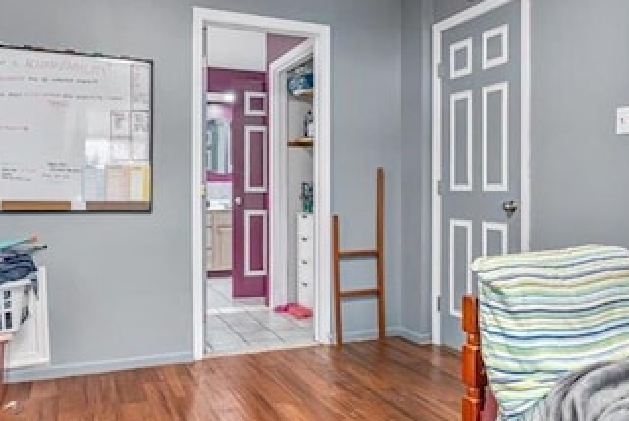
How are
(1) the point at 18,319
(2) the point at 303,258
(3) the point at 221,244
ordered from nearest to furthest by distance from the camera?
(1) the point at 18,319 < (2) the point at 303,258 < (3) the point at 221,244

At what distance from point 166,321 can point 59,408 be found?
77 cm

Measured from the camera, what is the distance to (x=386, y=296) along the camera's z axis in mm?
3920

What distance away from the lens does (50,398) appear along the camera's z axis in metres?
2.86

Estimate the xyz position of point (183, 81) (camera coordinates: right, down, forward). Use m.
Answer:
(-0.77, -0.78, 3.34)

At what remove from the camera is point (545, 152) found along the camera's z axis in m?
2.73

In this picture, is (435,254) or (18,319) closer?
(18,319)

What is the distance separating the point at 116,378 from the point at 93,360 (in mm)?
204

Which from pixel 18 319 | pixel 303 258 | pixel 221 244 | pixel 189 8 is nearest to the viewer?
pixel 18 319

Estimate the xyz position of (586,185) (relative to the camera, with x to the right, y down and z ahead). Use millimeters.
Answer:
(1287, -119, 2496)

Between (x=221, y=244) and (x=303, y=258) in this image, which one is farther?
(x=221, y=244)

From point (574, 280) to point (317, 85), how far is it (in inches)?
99.7

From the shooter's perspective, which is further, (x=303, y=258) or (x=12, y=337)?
(x=303, y=258)

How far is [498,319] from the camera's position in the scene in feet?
4.89

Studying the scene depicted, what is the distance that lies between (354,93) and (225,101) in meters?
3.00

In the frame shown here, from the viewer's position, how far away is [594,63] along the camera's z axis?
2.43 meters

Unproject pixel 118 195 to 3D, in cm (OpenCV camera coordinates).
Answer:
(-111, -9, 324)

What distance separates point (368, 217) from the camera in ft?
12.7

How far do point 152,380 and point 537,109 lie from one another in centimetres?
252

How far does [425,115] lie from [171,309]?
206 centimetres

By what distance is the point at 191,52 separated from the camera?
335cm

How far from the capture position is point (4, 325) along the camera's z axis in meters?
2.79

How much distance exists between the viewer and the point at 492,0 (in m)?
3.08
